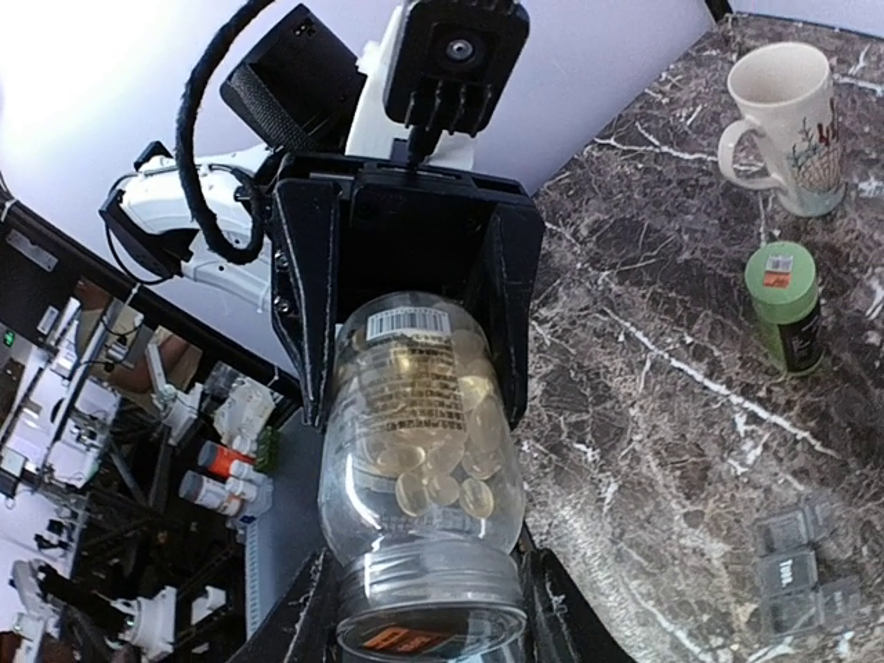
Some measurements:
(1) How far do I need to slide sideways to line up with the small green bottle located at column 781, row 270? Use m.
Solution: right by 0.221
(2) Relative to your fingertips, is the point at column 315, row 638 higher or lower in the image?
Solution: lower
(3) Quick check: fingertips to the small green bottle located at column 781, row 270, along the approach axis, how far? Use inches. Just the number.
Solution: 6.8
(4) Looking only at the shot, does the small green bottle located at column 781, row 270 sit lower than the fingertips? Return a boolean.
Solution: false
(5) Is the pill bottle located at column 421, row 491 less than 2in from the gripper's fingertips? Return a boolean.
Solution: true
